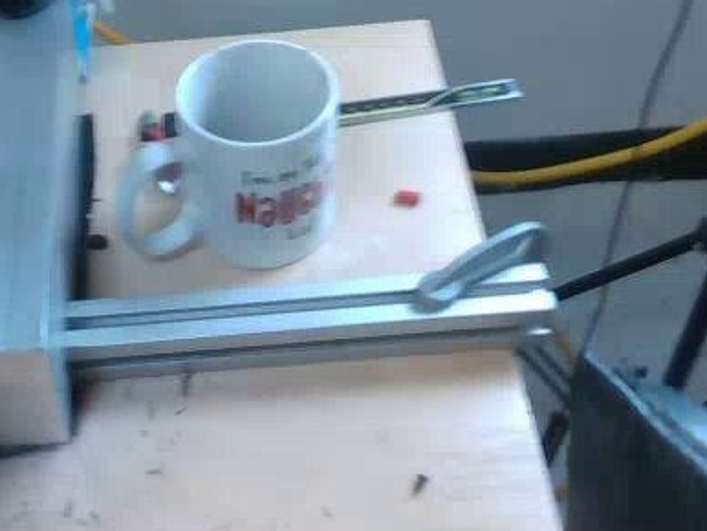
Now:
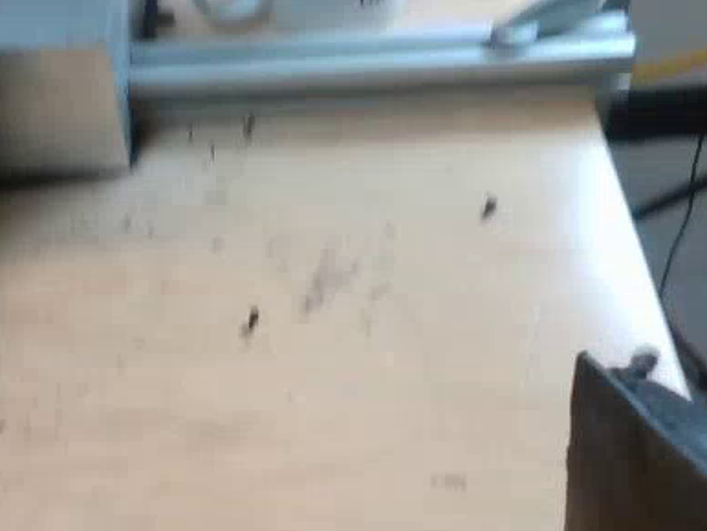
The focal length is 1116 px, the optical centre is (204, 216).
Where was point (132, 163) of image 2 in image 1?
[72, 433]
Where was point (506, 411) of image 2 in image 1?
out of view
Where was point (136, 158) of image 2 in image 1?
[76, 425]
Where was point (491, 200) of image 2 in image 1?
[423, 473]
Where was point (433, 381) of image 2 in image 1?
out of view
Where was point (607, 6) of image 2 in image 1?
[528, 255]
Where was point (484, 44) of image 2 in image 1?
[411, 296]
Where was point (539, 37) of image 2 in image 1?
[463, 291]
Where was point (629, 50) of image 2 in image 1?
[548, 305]
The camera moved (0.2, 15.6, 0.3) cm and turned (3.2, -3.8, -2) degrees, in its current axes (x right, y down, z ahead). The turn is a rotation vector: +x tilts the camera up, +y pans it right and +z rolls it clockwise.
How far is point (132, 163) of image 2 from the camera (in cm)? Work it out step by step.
Same point in image 1: (72, 433)
Lens distortion: small
Corrected for the turn = (72, 433) rotated by (-3.2, 3.8, 2) degrees = (137, 493)
Shift in y = 493 - 163 = 330 px
Pixels from centre = 493 - 216 = 277 px
Depth = (focal length * move down - pixels from centre * move ahead) / shift = (1116 * 15.6 - 277 * 0.3) / 330 = (17409.6 - 83.1) / 330 = 17326.5 / 330 = 52.5 cm
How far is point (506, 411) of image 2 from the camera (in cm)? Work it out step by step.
Same point in image 1: out of view, so can't triangulate
Depth by eye ≈ 41.3 cm
